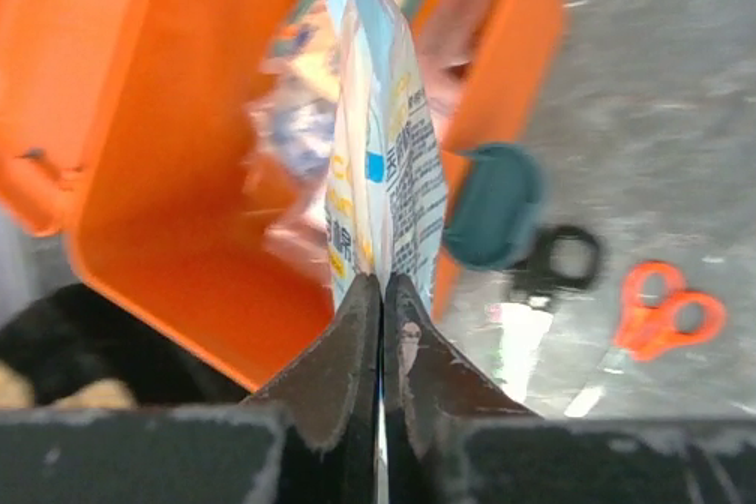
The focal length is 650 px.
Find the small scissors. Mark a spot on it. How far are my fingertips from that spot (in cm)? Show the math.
Where the fingertips would meet: at (384, 287), depth ≈ 14.9 cm
Small scissors: at (650, 335), depth ≈ 32.2 cm
Ahead = object depth - fingertip depth = 32.2 - 14.9 = 17.3 cm
Right of the fingertips ≈ 13.0 cm
Down from the fingertips ≈ 4.6 cm
Distance = √(ahead² + right² + down²) = √(17.3² + 13.0² + 4.6²) = 22.1 cm
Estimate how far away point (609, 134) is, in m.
0.328
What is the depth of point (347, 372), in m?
0.088
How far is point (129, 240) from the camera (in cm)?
32.6
